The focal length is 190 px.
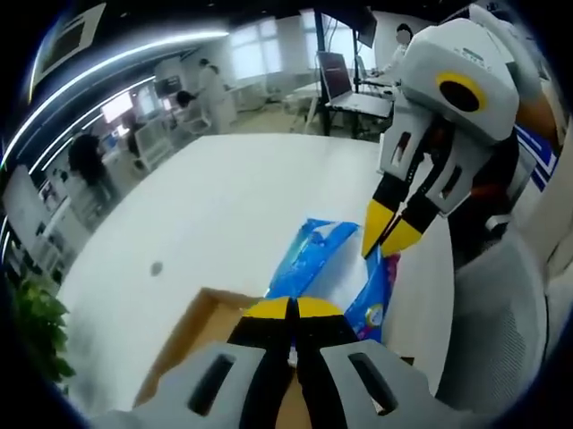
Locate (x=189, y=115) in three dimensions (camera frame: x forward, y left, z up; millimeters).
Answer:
(2549, 1763, 1651)

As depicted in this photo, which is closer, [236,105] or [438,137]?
[438,137]

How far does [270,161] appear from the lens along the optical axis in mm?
606

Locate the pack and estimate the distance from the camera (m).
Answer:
[315,259], 0.149 m

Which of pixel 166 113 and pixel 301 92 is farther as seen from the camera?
pixel 166 113

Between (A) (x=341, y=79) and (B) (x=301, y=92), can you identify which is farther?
(B) (x=301, y=92)

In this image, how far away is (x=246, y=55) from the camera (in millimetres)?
3455

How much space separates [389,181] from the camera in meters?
0.120

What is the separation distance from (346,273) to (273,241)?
241mm

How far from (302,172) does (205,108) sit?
126.23 inches

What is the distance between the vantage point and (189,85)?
261.2 centimetres

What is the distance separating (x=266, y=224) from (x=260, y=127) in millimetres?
3099

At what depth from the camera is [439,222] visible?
0.339 meters

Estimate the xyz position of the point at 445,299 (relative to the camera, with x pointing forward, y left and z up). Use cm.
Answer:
(22.2, -26.4, -15.1)

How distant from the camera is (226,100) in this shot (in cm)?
321.1

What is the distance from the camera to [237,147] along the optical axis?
73.6 centimetres

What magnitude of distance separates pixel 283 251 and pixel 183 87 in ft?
13.050

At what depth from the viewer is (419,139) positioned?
102mm
